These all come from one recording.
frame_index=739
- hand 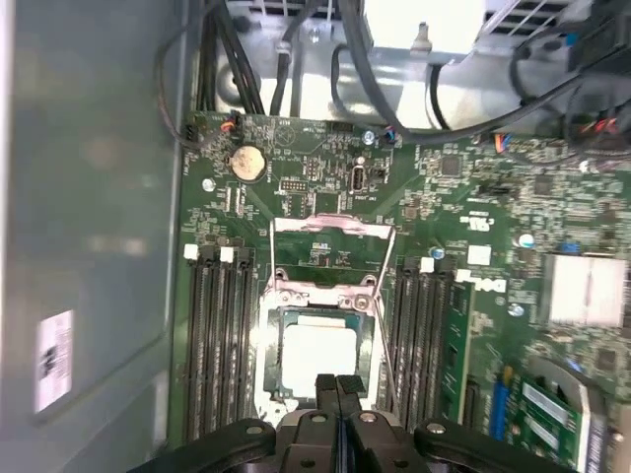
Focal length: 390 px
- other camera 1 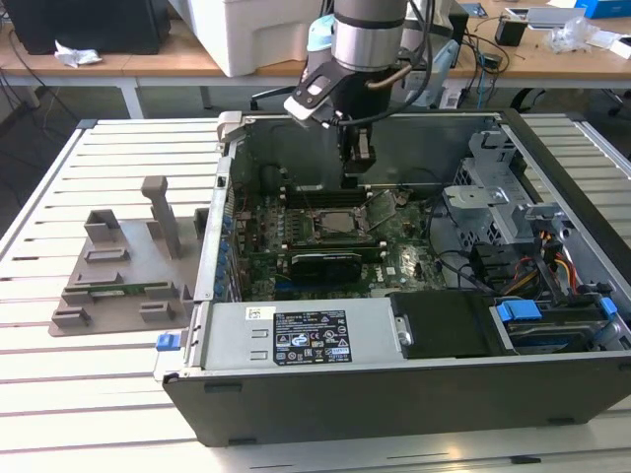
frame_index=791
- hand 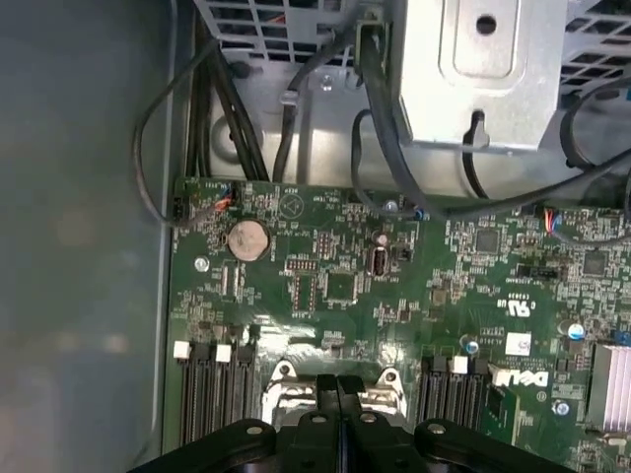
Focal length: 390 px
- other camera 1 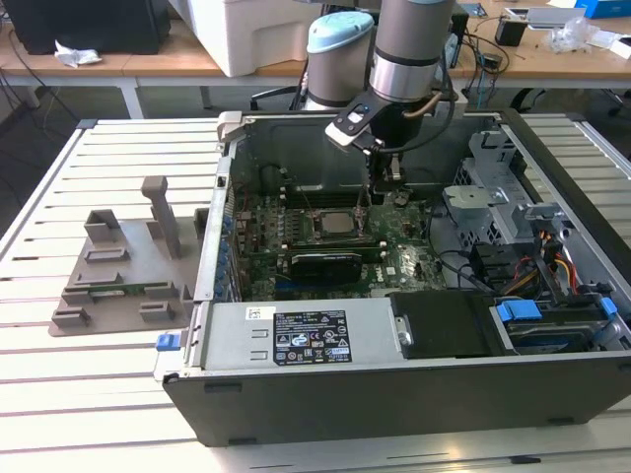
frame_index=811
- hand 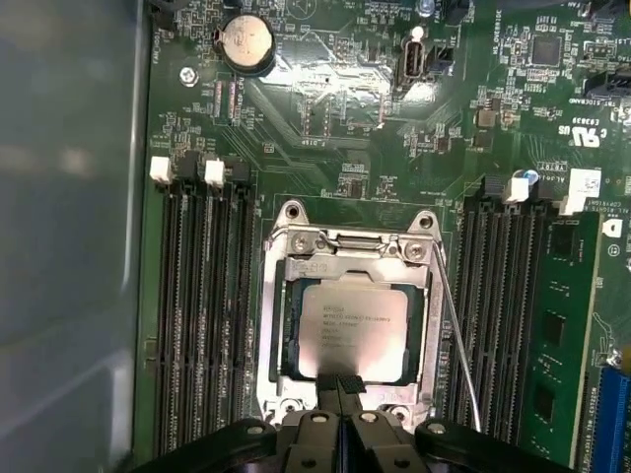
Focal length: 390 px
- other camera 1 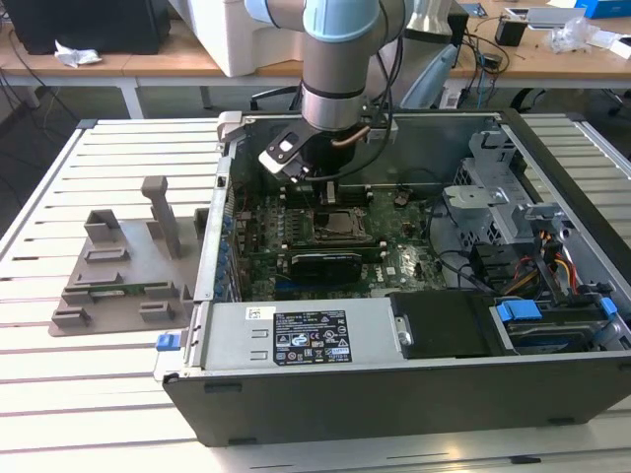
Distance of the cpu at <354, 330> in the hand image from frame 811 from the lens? roughly 16.1cm
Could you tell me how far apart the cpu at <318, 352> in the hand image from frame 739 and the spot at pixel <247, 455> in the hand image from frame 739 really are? roughly 14.0cm
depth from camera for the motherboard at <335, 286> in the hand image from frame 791 roughly 20.5cm
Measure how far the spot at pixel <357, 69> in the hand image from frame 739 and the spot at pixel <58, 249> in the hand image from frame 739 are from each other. roughly 14.0cm
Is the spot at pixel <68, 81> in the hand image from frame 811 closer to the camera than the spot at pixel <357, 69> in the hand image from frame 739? yep
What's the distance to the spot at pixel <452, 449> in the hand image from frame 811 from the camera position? roughly 10.0cm
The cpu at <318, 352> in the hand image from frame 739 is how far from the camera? roughly 23.6cm
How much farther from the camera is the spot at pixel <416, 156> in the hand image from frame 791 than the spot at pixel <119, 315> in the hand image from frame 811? 5.9cm
